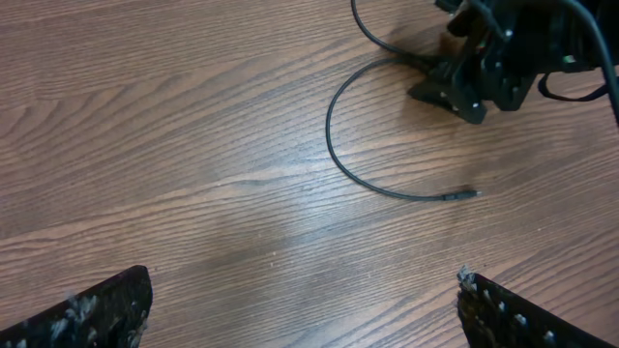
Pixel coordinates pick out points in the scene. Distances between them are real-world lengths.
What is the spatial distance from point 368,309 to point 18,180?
0.361 meters

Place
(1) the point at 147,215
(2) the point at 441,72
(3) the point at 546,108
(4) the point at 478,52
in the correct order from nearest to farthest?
(4) the point at 478,52 → (2) the point at 441,72 → (1) the point at 147,215 → (3) the point at 546,108

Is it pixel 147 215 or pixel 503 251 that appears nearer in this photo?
pixel 147 215

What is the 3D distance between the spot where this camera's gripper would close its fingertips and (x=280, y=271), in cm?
22.4

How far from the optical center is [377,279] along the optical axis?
1.039 feet

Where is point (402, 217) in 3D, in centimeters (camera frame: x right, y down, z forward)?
(9.6, 4.5, 32.8)

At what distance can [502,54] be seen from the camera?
250mm

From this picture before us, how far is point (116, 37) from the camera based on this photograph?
326mm

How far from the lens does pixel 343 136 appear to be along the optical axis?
0.334 meters

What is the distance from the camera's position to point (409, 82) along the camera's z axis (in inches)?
13.75

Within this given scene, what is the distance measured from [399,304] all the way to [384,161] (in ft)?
0.481

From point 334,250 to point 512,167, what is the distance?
0.719 ft

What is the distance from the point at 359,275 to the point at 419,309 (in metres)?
0.071

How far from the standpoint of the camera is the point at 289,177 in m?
0.322

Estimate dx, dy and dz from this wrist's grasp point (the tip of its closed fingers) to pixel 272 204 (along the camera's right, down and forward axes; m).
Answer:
(-0.038, -0.004, 0.222)

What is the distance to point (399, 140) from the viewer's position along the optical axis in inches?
13.34

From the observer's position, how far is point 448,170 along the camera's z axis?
1.113ft

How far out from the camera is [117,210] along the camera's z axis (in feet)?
0.993

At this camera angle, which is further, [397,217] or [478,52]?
[397,217]

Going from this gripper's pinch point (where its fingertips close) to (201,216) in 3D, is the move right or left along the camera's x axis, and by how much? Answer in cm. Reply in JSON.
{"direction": "left", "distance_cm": 10.6}

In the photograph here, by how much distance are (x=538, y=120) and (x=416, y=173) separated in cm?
16.2

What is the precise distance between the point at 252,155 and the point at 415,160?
0.565 feet

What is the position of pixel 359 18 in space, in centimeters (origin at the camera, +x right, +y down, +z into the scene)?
(5.5, -17.6, 35.3)

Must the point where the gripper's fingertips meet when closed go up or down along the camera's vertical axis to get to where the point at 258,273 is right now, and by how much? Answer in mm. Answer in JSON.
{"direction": "down", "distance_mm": 63}

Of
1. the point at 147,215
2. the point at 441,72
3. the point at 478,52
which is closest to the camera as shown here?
the point at 478,52

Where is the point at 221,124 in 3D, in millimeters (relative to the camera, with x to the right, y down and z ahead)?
(-91, -52, 323)

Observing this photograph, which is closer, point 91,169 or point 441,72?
point 441,72
